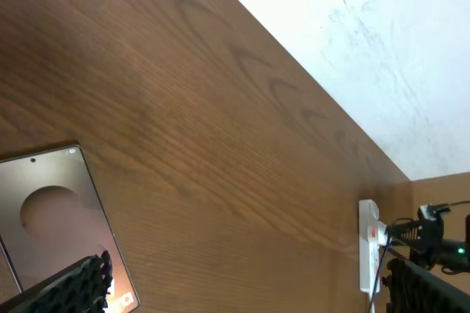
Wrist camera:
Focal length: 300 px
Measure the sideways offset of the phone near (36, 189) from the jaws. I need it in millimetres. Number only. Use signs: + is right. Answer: -177
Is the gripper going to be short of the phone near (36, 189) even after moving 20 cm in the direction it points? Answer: no
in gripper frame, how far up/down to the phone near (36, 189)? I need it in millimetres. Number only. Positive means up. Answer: -50
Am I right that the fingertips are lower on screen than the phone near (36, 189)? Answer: yes
